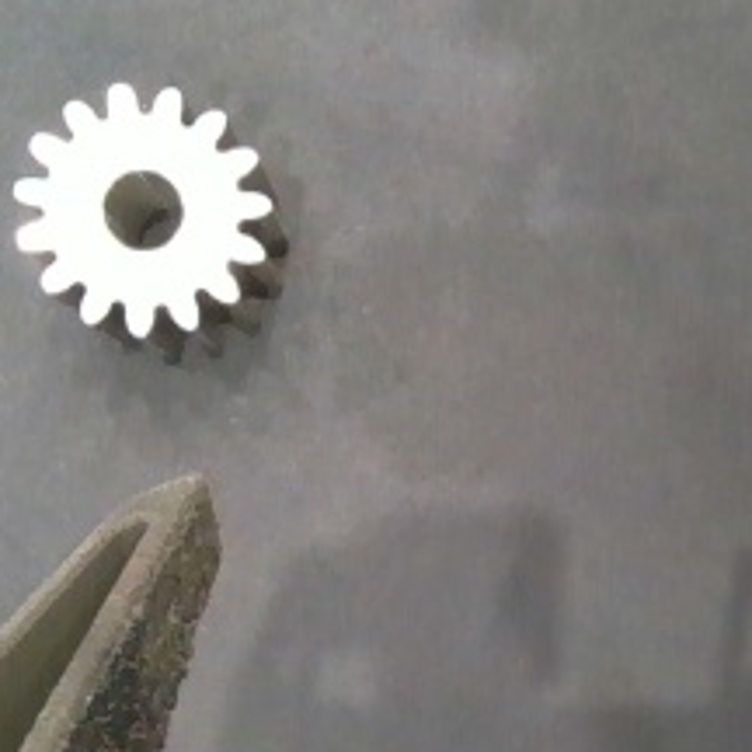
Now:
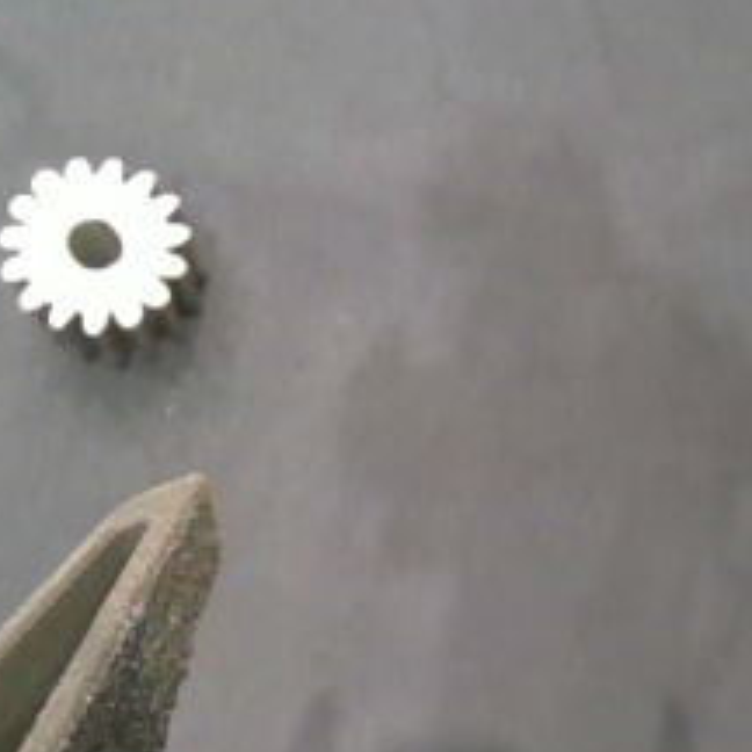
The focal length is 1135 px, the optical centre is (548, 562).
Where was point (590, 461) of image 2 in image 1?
out of view
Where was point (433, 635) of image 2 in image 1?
[546, 734]
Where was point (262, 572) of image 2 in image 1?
[339, 640]
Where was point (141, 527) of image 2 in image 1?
on the gripper
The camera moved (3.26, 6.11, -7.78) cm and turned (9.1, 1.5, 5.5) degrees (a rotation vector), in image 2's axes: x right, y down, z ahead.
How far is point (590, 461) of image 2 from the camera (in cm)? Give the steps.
In image 1: out of view, so can't triangulate
Depth: about 34.9 cm
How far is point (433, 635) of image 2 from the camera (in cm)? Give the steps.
In image 1: (546, 734)
Lens distortion: small
Corrected for the turn = (546, 734) rotated by (-9.1, -1.5, -5.5) degrees = (542, 925)
Parallax in y = 925 - 635 = 290 px
Pixels from centre = 925 - 562 = 363 px
Depth = (focal length * move down - pixels from centre * move ahead) / parallax = (1135 * 6.11 - 363 * (-7.78)) / 290 = (6934.85 - (-2824.14)) / 290 = 9758.99 / 290 = 33.7 cm
